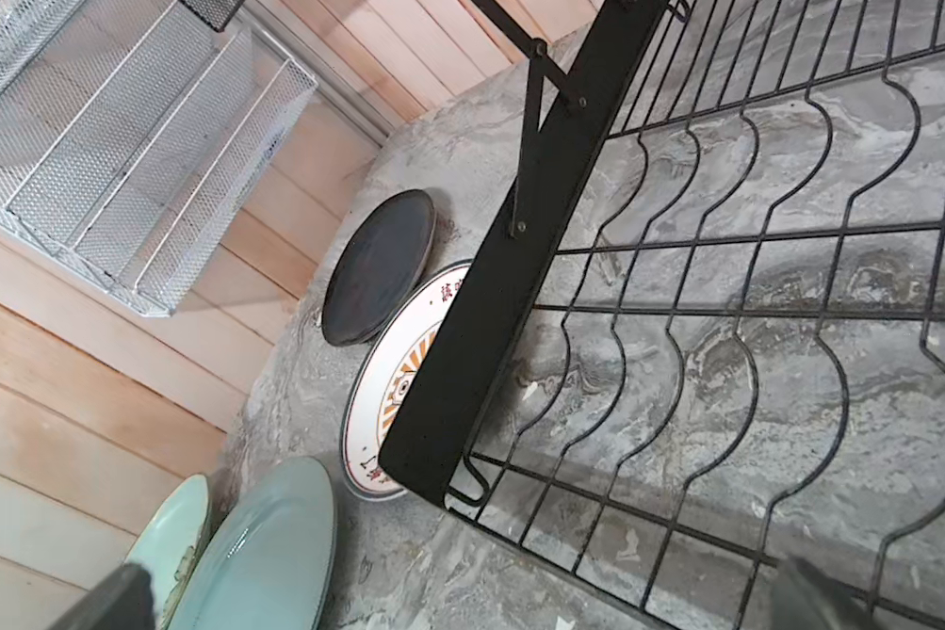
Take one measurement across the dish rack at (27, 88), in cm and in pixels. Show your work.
Physical span ≈ 28.9 cm
Opposite edges: (3, 228), (200, 18)
Span in the image = sqrt((200 - 3)^2 + (228 - 18)^2) = 288 px
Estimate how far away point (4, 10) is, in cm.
62.6
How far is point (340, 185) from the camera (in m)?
0.950
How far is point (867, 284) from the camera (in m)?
0.266
